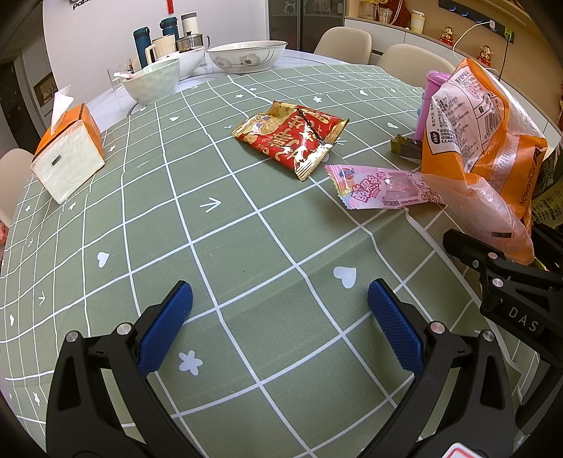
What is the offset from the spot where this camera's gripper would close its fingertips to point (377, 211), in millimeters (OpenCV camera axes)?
(69, -44, 10)

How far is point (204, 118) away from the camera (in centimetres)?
23.2

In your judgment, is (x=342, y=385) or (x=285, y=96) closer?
(x=342, y=385)

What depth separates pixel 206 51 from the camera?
1.065 feet

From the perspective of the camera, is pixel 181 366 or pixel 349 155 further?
pixel 349 155

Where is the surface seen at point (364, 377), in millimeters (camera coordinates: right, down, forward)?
(43, 77, 83)

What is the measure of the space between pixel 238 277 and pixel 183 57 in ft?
1.536

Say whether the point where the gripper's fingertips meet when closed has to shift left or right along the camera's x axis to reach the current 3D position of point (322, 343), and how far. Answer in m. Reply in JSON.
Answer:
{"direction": "right", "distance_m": 0.022}

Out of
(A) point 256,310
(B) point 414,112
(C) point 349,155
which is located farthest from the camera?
(B) point 414,112

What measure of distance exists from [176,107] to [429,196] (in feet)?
1.101

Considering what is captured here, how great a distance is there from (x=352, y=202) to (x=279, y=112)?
0.120 m

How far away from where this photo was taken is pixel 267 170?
16.9 centimetres

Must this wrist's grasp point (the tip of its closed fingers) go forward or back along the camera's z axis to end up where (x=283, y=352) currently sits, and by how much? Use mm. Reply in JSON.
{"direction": "back", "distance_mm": 37}

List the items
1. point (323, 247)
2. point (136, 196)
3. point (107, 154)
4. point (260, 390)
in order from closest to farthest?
point (260, 390) → point (323, 247) → point (136, 196) → point (107, 154)

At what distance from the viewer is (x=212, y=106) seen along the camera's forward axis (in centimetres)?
25.4

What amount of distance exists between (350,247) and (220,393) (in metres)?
0.110

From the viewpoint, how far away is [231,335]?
0.098 metres

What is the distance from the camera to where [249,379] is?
0.085 meters

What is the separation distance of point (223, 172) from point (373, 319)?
15.1 cm

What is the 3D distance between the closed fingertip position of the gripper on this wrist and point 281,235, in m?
0.028

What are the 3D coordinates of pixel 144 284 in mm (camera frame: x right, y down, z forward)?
(-85, 37, 113)

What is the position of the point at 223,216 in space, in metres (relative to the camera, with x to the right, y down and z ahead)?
(-0.037, -0.005, 0.143)

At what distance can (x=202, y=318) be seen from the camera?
103mm

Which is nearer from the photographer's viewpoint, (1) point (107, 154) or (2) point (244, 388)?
(2) point (244, 388)

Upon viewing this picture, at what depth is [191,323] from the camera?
101mm

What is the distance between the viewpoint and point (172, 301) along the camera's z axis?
8.8 cm

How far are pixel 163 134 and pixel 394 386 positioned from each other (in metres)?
0.311
